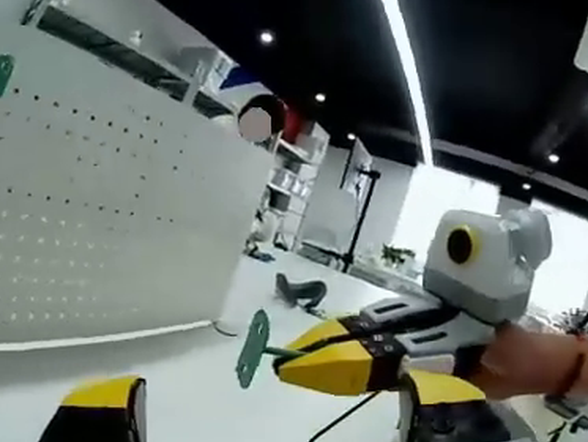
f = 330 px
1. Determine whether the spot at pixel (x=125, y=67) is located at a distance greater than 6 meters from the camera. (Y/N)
N.
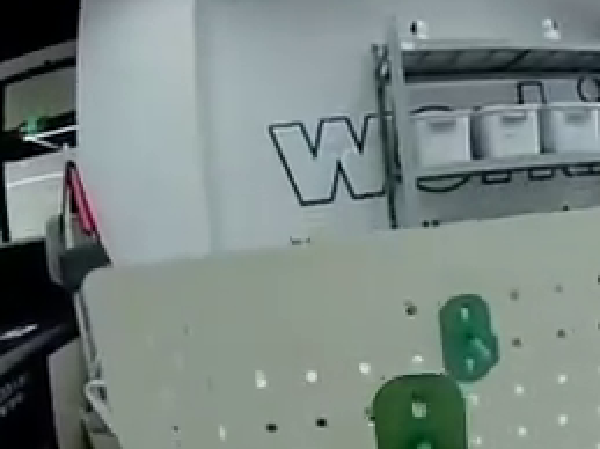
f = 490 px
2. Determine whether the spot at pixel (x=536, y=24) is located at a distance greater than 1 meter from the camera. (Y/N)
Y.
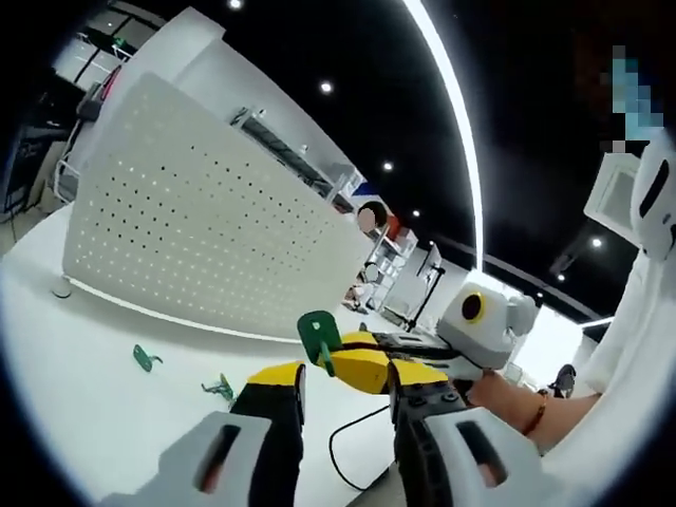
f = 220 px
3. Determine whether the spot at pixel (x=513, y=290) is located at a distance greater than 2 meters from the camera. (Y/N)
Y.
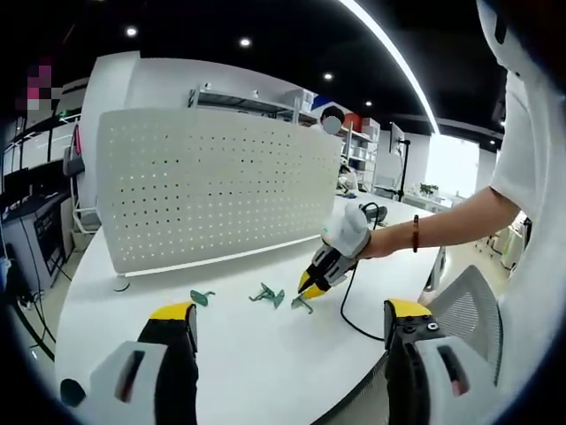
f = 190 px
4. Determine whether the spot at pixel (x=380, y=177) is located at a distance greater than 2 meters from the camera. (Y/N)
Y.
